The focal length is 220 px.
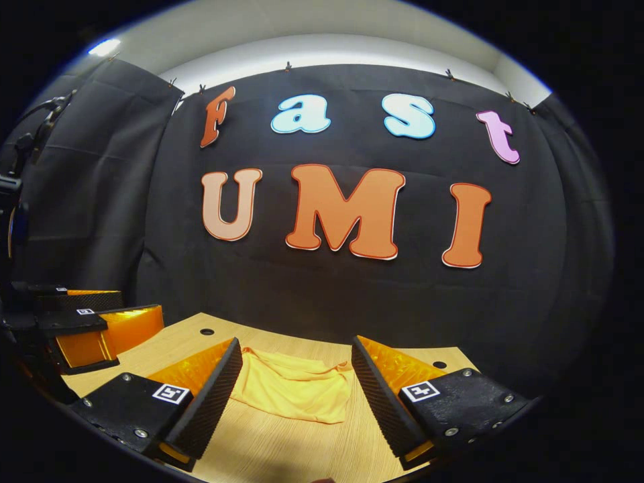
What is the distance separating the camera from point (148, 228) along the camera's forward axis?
662mm

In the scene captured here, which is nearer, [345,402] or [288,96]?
[345,402]

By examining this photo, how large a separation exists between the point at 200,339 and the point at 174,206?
0.574m

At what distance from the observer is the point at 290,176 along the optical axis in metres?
0.650

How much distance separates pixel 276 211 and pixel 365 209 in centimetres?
27.7

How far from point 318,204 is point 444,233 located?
1.317ft

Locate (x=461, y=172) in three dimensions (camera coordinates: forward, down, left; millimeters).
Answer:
(559, -251, -460)

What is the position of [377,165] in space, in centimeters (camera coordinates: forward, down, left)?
(60.7, -26.1, -17.4)

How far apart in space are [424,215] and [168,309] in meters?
1.081

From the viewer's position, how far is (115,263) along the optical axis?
591mm

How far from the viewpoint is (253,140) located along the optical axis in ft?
2.193

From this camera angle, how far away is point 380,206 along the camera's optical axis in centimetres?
61.3

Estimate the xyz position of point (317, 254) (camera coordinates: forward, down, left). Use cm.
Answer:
(66.5, 4.6, 1.3)

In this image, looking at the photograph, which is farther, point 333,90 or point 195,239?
point 195,239

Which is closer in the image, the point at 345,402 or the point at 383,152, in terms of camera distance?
the point at 345,402

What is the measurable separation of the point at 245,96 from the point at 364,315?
1056 mm

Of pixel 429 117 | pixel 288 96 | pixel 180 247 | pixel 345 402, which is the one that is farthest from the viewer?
pixel 180 247

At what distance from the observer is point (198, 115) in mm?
676

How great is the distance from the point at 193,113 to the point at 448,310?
1343 millimetres

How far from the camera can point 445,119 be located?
1.809 ft

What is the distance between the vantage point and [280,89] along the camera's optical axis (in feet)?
2.100

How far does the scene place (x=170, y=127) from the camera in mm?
642

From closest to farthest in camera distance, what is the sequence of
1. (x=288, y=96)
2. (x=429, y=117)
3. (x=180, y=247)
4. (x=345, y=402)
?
1. (x=345, y=402)
2. (x=429, y=117)
3. (x=288, y=96)
4. (x=180, y=247)
